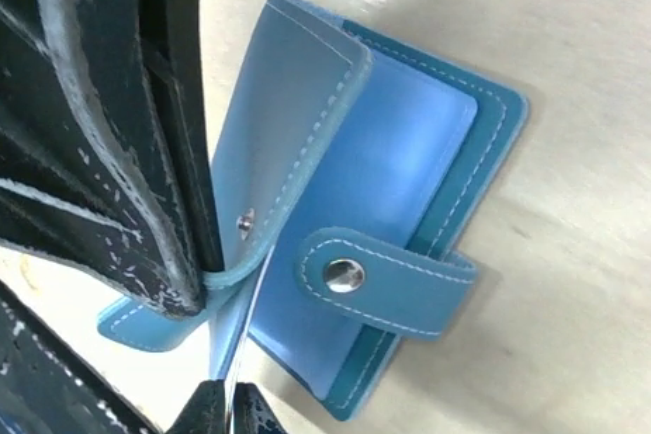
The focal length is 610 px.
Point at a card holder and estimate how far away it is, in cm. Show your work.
Location: (362, 155)
Edges: (266, 351), (395, 41)
Size in the image = sqrt((395 - 266)^2 + (351 - 41)^2) = 336 px
Physical size ≈ 9.6 cm
Depth = focal length * physical size / size in the image = 610 * 9.6 / 336 = 17.4 cm
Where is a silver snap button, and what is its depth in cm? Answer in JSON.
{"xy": [340, 271], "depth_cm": 14.6}
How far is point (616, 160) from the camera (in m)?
0.14
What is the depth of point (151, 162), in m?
0.11
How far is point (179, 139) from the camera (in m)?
0.12
